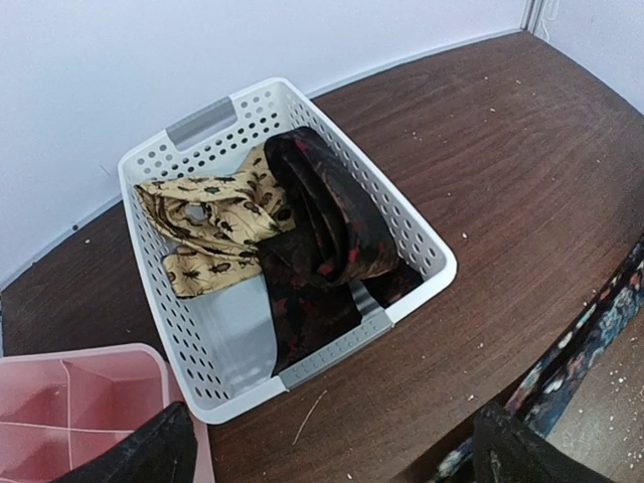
Best lateral move for the gripper to clear the patterned fabric at (243, 206): right.
The correct sideways move for the gripper to line up with the white perforated basket at (217, 336) is to the left.
The way the white perforated basket at (217, 336) must go, vertically in the frame, to land at the patterned fabric at (243, 206) is up.
